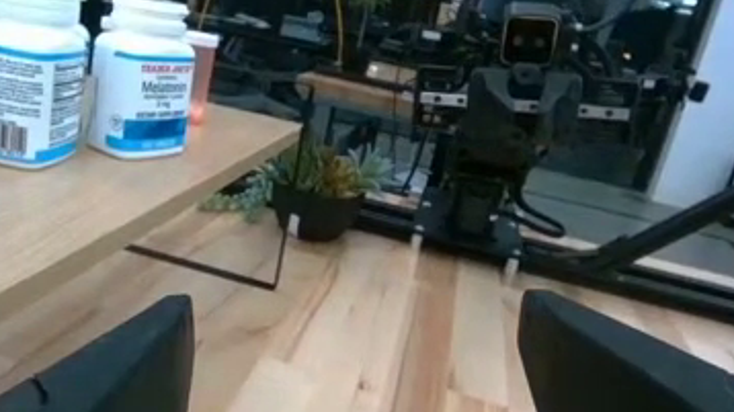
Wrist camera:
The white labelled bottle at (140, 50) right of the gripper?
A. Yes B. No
B
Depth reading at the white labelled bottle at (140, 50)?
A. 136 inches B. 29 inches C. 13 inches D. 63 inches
C
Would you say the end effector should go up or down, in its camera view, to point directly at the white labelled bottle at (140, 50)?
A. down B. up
B
